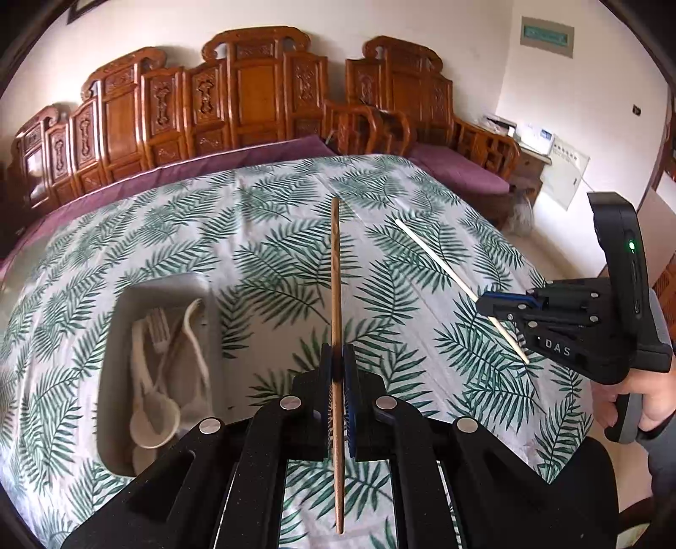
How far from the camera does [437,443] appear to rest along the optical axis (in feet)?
0.214

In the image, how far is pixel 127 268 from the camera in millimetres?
320

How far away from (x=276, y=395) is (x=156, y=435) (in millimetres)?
121

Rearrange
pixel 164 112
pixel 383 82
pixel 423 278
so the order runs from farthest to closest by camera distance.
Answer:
pixel 383 82, pixel 164 112, pixel 423 278

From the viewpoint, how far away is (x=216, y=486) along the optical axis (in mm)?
49

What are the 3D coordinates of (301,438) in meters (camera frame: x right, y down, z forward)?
(-0.011, 0.046, 0.069)

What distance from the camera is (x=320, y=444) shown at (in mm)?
67

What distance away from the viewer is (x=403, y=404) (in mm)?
79

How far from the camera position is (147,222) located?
407 millimetres

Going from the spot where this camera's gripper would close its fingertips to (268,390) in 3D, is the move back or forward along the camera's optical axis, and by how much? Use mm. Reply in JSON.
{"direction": "forward", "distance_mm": 97}

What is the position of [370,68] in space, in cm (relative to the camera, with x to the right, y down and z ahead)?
(17.0, -114.5, 99.2)

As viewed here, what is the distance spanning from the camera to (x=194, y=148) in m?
0.960

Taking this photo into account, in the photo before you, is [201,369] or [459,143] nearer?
[201,369]

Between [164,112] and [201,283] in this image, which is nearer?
[201,283]

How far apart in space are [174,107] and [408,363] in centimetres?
135.4

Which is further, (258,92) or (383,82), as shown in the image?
(383,82)

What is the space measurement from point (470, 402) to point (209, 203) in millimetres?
536

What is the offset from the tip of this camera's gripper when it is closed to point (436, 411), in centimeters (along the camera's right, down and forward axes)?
(9.7, 8.7, 9.1)

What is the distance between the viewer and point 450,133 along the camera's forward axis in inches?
50.49

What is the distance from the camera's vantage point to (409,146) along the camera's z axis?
76.4 cm

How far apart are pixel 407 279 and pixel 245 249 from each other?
0.774 ft

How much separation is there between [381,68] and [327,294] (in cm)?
137.7

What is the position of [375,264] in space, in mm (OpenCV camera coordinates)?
(53, -32, 361)

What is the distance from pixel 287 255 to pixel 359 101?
1.186 m

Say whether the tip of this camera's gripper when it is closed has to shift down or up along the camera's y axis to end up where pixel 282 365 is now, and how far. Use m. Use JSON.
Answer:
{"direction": "down", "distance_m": 0.043}

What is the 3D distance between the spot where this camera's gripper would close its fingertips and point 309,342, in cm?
14.2

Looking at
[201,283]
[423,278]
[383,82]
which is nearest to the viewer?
[201,283]
